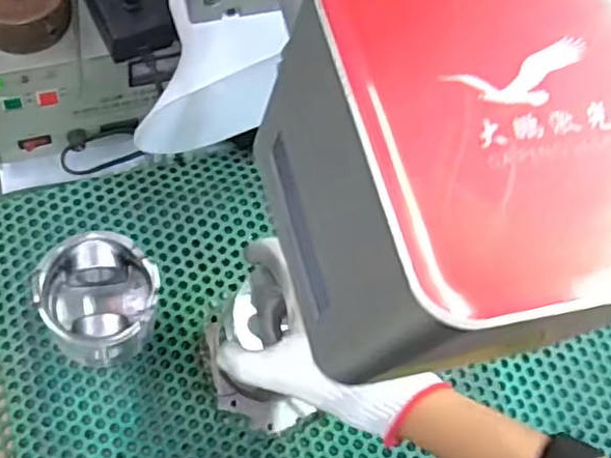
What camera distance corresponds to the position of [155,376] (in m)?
0.530

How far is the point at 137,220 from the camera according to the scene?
58.4 cm

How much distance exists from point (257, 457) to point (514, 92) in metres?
0.404

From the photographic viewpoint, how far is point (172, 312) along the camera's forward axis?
1.828ft

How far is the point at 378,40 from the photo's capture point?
0.196 meters

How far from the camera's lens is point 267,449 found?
0.533 metres

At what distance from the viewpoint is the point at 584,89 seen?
0.690 ft

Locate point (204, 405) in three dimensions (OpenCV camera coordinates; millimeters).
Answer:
(-85, 147, 533)

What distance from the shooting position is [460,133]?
0.643 ft

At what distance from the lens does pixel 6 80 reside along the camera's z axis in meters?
0.486

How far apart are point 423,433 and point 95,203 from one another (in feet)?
1.120

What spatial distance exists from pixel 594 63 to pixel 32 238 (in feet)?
1.531

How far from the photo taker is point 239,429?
0.536m

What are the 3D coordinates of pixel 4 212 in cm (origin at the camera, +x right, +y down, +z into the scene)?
(-27.3, -1.5, 55.6)

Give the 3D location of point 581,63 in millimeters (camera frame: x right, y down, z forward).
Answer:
(73, -45, 212)

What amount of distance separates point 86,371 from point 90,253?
0.339ft
